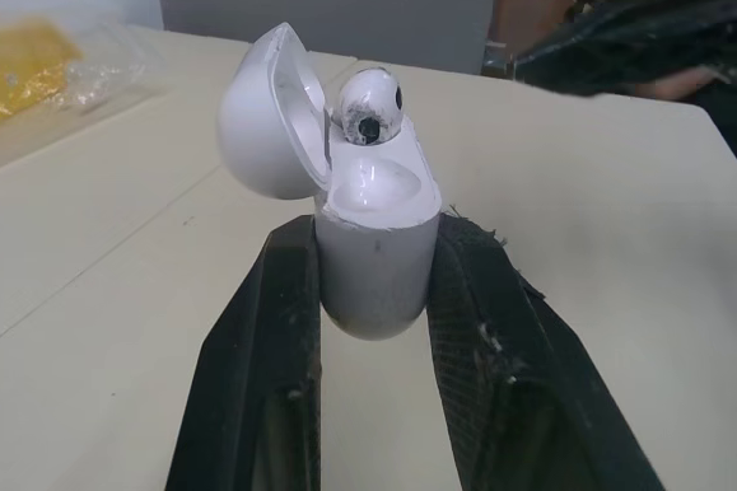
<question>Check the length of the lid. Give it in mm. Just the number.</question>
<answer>30</answer>
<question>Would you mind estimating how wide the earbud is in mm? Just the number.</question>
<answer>11</answer>
